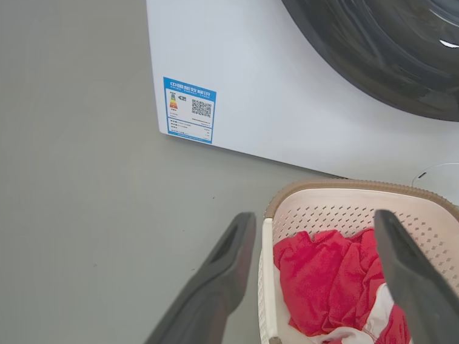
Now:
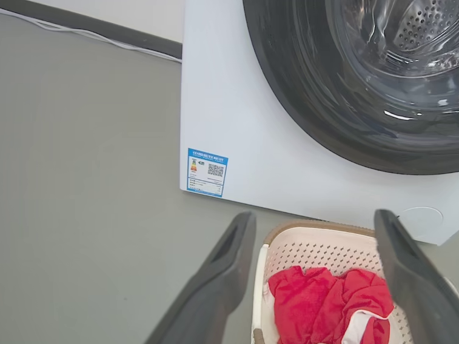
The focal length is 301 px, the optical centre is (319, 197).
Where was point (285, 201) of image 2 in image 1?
[289, 151]
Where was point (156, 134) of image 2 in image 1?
[131, 62]
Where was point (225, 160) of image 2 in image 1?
[212, 95]
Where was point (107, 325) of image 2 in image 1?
[70, 300]
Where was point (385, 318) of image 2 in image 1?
hidden
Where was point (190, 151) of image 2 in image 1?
[166, 81]
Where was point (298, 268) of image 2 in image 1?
[303, 234]
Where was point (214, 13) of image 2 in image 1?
out of view
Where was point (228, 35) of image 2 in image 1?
out of view
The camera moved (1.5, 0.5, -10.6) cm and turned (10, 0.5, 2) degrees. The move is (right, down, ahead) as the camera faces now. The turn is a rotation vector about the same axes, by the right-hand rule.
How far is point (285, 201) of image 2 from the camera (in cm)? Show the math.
In image 1: (289, 151)
Lens distortion: small
Corrected for the turn = (289, 151) rotated by (-10, -0.5, -2) degrees = (286, 205)
Parallax in y = 205 - 201 = 4 px, too small to triangulate
Depth by eye ≈ 60.5 cm
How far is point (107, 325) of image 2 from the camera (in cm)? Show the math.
In image 1: (70, 300)
Lens distortion: too large to triangulate
Depth by eye ≈ 41.0 cm
